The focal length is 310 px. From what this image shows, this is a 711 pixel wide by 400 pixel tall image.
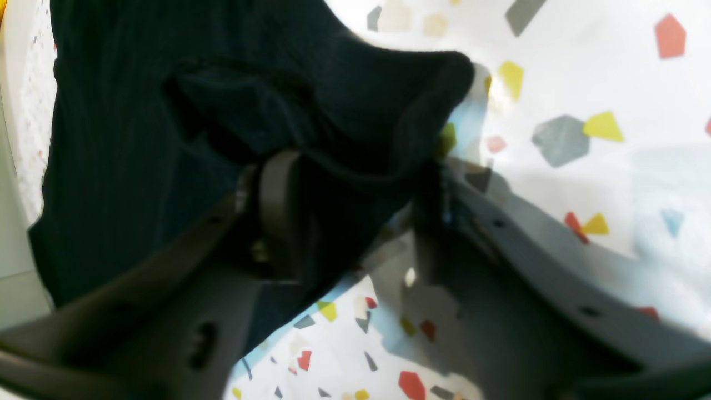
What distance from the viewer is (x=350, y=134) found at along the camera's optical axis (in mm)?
103

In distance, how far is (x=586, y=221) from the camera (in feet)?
0.253

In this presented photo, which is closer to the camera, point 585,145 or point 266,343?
point 585,145

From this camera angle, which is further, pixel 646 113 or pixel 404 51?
pixel 404 51

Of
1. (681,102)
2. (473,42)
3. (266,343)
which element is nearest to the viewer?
(681,102)

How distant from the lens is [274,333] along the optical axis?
0.524 ft

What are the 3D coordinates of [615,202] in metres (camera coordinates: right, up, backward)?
(0.063, -0.001, -0.073)

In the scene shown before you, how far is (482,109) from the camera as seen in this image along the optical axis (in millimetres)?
86

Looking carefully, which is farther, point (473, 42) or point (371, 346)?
point (371, 346)

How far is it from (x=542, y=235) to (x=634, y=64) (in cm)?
4.4

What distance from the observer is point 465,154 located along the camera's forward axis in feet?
0.278

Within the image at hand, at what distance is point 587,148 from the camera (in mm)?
74

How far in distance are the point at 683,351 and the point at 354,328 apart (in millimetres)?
104

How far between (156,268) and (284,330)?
0.345 feet

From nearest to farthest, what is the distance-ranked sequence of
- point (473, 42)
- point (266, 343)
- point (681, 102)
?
point (681, 102) → point (473, 42) → point (266, 343)

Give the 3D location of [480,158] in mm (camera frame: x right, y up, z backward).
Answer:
(35, 12, -86)

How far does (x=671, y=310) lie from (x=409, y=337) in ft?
0.245

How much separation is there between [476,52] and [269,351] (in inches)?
6.80

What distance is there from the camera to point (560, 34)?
7.3cm

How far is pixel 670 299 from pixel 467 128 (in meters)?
0.063

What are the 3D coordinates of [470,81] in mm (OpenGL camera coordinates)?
(32, 34, -86)

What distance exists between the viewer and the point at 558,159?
0.256 feet

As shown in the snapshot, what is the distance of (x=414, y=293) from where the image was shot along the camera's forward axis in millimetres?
110
